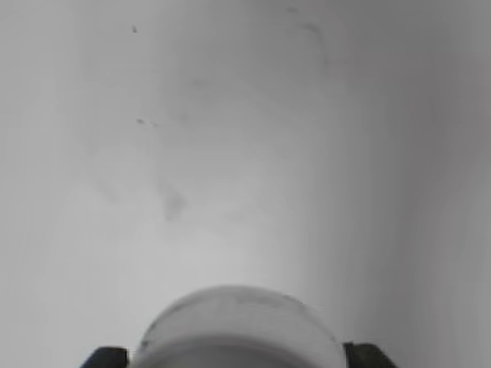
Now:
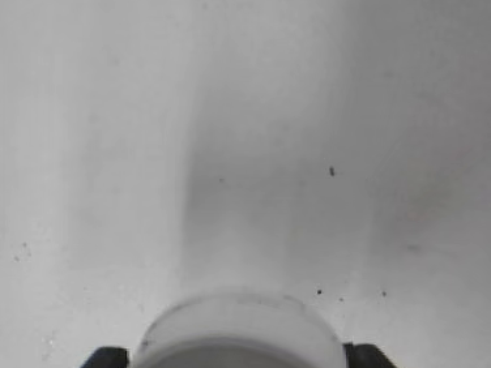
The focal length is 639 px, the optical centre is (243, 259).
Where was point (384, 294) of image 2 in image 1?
[194, 122]
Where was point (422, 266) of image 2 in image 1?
[216, 99]
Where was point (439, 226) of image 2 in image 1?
[222, 70]
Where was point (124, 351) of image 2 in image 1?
on the gripper
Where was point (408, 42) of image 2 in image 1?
out of view
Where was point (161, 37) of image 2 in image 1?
out of view
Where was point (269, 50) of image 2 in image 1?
out of view
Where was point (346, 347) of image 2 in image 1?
on the gripper
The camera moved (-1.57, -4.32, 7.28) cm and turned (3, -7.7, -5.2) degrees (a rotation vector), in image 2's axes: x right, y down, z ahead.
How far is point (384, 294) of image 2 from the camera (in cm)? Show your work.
Match in image 1: (194, 122)
Lens distortion: small
Without the rotation = (194, 122) rotated by (-3, 7.7, 5.2) degrees = (291, 157)
Parallax in y = 157 − 294 = -137 px
Pixels from centre = 157 − 259 = -102 px
Depth = (focal length × move down − pixels from centre × move ahead) ÷ parallax = (639 × (-4.32) − (-102) × 7.28) ÷ (-137) = (-2760.48 − (-742.56)) ÷ (-137) = -2017.92 ÷ (-137) = 14.7 cm
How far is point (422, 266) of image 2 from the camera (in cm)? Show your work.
Match in image 1: (216, 99)
Lens distortion: small
Without the rotation = (216, 99) rotated by (-3, 7.7, 5.2) degrees = (315, 136)
Parallax in y = 136 − 266 = -130 px
Pixels from centre = 136 − 259 = -123 px
Depth = (focal length × move down − pixels from centre × move ahead) ÷ parallax = (639 × (-4.32) − (-123) × 7.28) ÷ (-130) = (-2760.48 − (-895.44)) ÷ (-130) = -1865.04 ÷ (-130) = 14.3 cm
